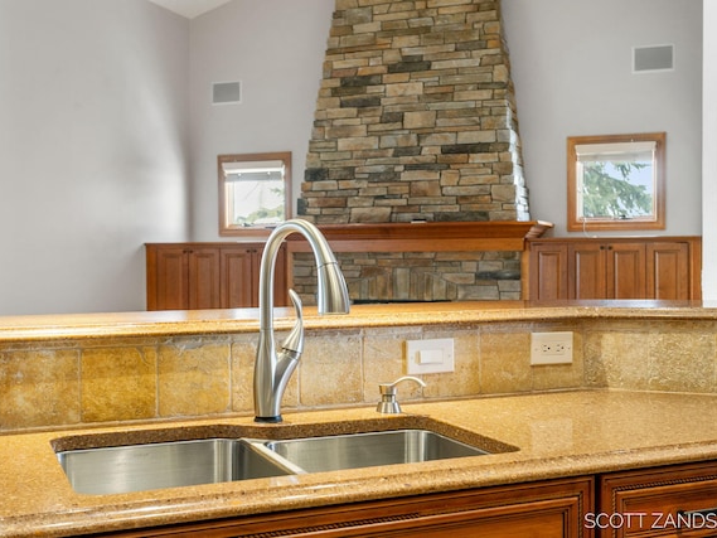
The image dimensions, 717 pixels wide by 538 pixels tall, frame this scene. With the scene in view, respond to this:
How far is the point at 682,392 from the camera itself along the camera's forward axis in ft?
7.49

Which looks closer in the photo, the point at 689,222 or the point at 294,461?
the point at 294,461

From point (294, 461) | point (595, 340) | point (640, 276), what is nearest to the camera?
point (294, 461)

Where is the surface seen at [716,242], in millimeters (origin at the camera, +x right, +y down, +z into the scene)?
(2552, -189, 6303)

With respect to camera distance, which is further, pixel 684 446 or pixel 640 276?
pixel 640 276

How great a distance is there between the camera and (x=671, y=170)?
7182 millimetres

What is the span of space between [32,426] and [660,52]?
6546 mm

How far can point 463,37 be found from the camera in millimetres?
7313

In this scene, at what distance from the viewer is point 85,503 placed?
1.30 meters

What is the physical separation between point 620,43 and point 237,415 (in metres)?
6.25

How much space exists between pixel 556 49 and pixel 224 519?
22.4 ft

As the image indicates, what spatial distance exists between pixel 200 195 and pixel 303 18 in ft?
6.35

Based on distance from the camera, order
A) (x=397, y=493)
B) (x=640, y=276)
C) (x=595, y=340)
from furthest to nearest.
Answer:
1. (x=640, y=276)
2. (x=595, y=340)
3. (x=397, y=493)

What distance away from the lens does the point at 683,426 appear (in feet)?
6.04

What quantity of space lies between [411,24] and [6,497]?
664 cm

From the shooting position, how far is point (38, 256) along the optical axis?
6.61 metres

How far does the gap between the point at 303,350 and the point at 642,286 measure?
5.30 m

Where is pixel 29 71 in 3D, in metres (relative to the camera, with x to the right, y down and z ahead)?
(-2.44, -1.47, 6.55)

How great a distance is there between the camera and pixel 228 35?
841 cm

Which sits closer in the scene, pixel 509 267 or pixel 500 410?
pixel 500 410

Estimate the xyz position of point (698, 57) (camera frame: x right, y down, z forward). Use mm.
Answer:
(2730, -1699, 7092)

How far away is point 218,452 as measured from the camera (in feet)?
6.20

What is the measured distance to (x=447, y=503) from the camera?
4.84 ft
